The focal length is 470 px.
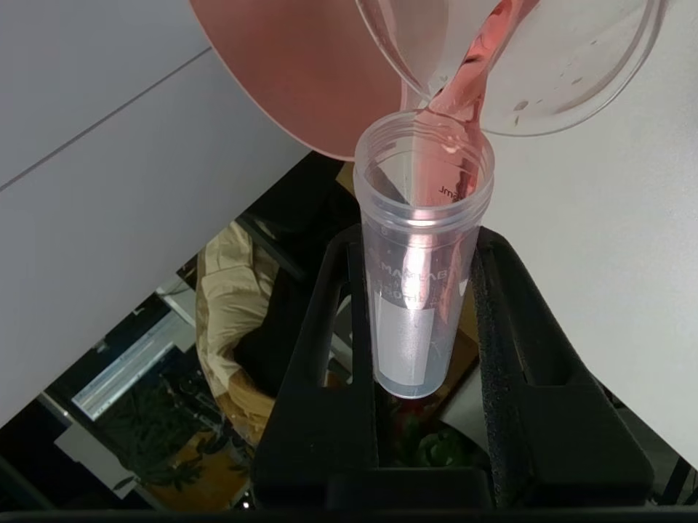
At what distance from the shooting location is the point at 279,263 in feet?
3.538

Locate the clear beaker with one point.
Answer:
[574,80]

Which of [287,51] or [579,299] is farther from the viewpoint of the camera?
[579,299]

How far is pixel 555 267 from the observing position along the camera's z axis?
1.076 feet

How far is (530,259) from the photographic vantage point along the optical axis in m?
0.342

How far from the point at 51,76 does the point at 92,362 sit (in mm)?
3051

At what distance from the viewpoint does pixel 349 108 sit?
0.894ft

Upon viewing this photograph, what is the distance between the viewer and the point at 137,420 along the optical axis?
113.98 inches

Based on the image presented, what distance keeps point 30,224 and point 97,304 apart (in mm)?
211

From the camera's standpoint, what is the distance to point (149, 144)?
454 mm

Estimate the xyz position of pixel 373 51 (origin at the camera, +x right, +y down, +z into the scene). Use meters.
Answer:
(0.015, -0.123, 0.272)

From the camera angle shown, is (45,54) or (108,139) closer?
(45,54)

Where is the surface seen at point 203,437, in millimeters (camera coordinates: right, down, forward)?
(-886, 1079, 2936)

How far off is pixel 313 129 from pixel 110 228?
31.7 cm

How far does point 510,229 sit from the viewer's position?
0.332 m

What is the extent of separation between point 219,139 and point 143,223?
0.129 metres

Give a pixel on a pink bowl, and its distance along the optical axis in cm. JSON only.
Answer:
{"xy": [298, 73], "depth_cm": 28.3}

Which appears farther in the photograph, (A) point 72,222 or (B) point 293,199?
(B) point 293,199

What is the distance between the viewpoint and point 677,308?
0.273 metres
